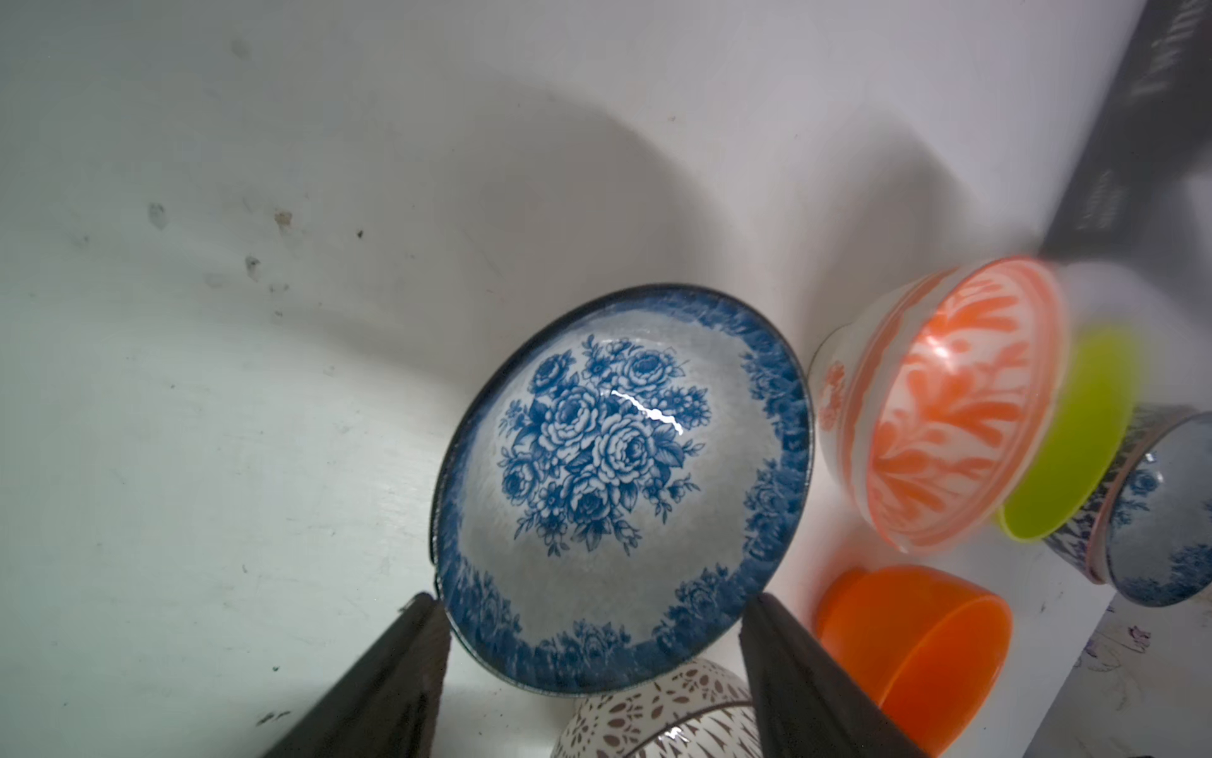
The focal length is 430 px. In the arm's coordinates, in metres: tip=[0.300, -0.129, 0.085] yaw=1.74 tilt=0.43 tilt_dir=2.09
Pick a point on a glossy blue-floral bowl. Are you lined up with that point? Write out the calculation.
Glossy blue-floral bowl: pixel (625, 475)
Going straight down, the gripper lands at: (529, 469)
Offset right in the image ~ 0.039 m
Offset up in the image ~ -0.012 m
Image right, in the arm's axes = (cos(yaw), sin(yaw)) = (cos(1.74), sin(1.74)) = (-0.168, 0.986)
Image up, in the arm's axes = (-sin(yaw), cos(yaw)) = (-0.986, -0.168)
Move = offset right * image right + offset up * image up = 0.039 * (-0.168, 0.986) + (-0.012) * (-0.986, -0.168) = (0.005, 0.040) m
Target = tip + move = (0.300, -0.129) + (0.005, 0.040) = (0.305, -0.089) m
Distance to move = sqrt(0.005**2 + 0.040**2) = 0.040 m
Lined up (within 0.02 m)? 0.040 >= 0.02, so no
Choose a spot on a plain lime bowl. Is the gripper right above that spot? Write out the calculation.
Plain lime bowl: pixel (1096, 401)
Going straight down, the gripper lands at: (529, 469)
Offset right in the image ~ 0.315 m
Offset up in the image ~ -0.013 m, after correcting for the viewing angle (in raw pixels, the point is above the landing spot)
Image right, in the arm's axes = (cos(yaw), sin(yaw)) = (cos(1.74), sin(1.74)) = (-0.168, 0.986)
Image up, in the arm's axes = (-sin(yaw), cos(yaw)) = (-0.986, -0.168)
Move = offset right * image right + offset up * image up = 0.315 * (-0.168, 0.986) + (-0.013) * (-0.986, -0.168) = (-0.040, 0.313) m
Target = tip + move = (0.300, -0.129) + (-0.040, 0.313) = (0.260, 0.184) m
Distance to move = sqrt((-0.040)**2 + 0.313**2) = 0.316 m
Lined up (within 0.02 m)? 0.316 >= 0.02, so no
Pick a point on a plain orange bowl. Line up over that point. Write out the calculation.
Plain orange bowl: pixel (915, 630)
Going straight down, the gripper lands at: (529, 469)
Offset right in the image ~ 0.170 m
Offset up in the image ~ -0.096 m
Image right, in the arm's axes = (cos(yaw), sin(yaw)) = (cos(1.74), sin(1.74)) = (-0.168, 0.986)
Image up, in the arm's axes = (-sin(yaw), cos(yaw)) = (-0.986, -0.168)
Move = offset right * image right + offset up * image up = 0.170 * (-0.168, 0.986) + (-0.096) * (-0.986, -0.168) = (0.066, 0.184) m
Target = tip + move = (0.300, -0.129) + (0.066, 0.184) = (0.366, 0.055) m
Distance to move = sqrt(0.066**2 + 0.184**2) = 0.195 m
Lined up already (within 0.02 m)? 0.195 >= 0.02, so no
